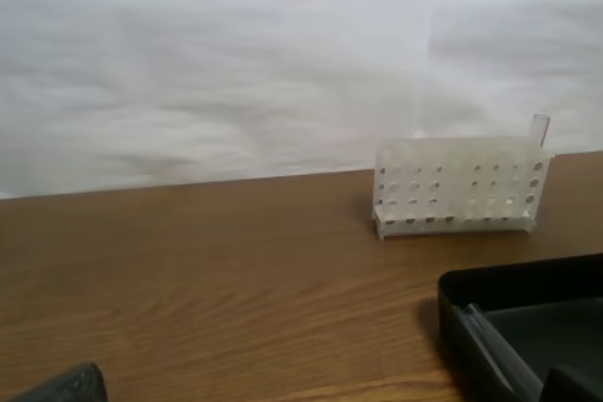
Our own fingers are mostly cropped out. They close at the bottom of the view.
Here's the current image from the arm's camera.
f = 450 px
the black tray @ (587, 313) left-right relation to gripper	right
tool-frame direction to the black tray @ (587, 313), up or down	down
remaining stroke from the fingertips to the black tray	9.6 inches
